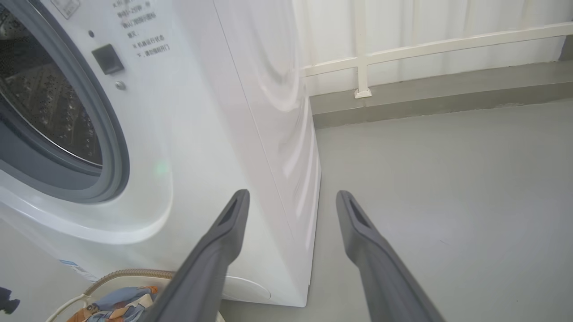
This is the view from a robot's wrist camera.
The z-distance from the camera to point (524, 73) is 82.4 cm.
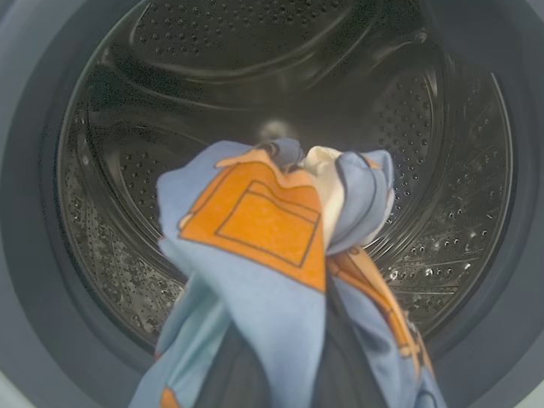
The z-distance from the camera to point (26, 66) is 14.0 cm.
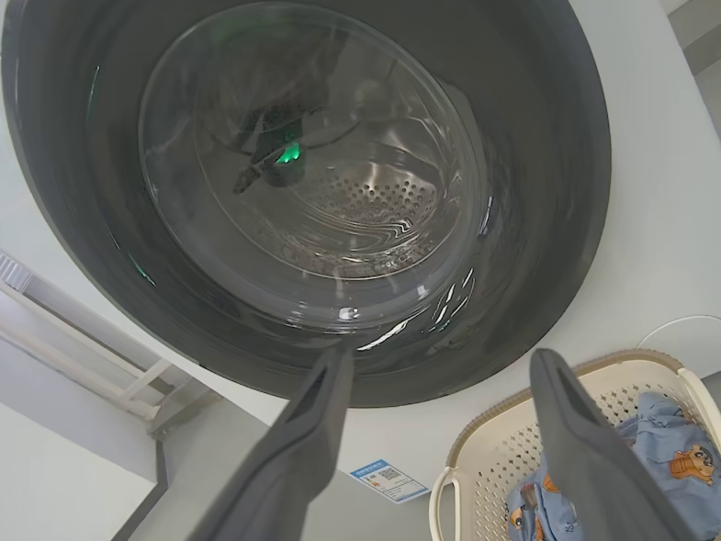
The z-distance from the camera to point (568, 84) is 29.5 cm.
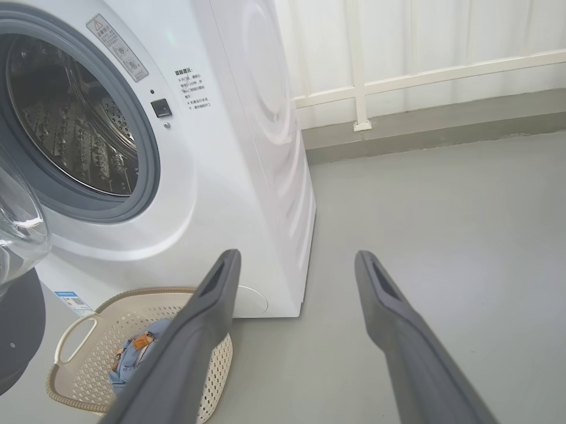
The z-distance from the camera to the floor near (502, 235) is 67.4 cm.
